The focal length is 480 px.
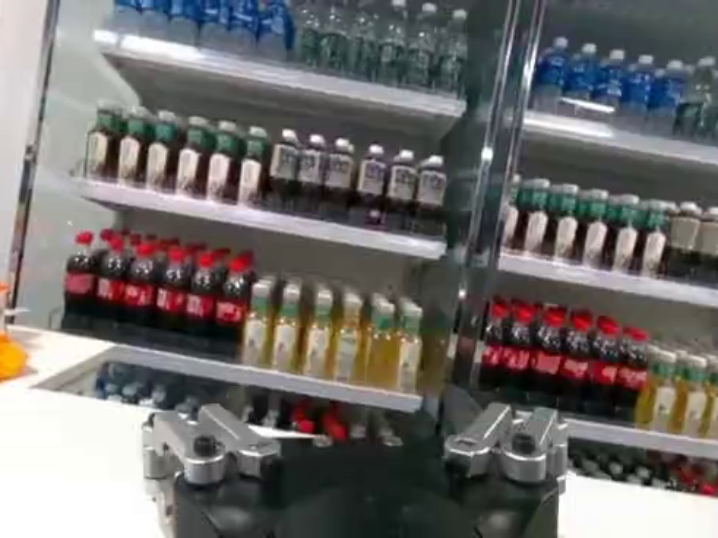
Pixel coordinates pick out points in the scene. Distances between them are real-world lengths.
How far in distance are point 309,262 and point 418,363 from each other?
454 millimetres

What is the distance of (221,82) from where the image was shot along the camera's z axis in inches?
47.90

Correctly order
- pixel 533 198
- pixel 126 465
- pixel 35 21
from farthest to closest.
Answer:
pixel 35 21
pixel 533 198
pixel 126 465

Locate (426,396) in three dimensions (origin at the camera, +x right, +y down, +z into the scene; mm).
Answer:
(148, 288, 1097)

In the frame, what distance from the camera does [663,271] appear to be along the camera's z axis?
4.113ft

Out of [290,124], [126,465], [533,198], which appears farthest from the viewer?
[290,124]

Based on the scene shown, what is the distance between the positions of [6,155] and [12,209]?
19.5 cm

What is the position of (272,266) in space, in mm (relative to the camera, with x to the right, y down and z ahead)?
(-253, -6, 1389)

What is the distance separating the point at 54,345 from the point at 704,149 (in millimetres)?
1524

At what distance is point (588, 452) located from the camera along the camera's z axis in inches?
54.61

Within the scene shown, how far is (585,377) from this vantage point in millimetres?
1188

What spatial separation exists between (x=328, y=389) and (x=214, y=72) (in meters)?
0.803

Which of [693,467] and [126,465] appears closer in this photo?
[126,465]

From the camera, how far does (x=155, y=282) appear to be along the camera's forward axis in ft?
3.527

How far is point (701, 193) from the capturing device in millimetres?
1503

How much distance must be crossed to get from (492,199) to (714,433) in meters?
0.802

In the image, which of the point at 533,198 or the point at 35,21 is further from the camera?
the point at 35,21

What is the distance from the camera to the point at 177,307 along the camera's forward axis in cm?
107.4

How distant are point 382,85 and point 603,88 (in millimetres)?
585

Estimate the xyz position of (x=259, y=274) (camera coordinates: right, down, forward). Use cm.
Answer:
(-28.6, 1.5, 136.0)

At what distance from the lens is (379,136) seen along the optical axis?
4.611ft

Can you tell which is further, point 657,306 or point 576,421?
point 657,306

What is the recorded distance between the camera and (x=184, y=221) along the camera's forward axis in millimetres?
1361
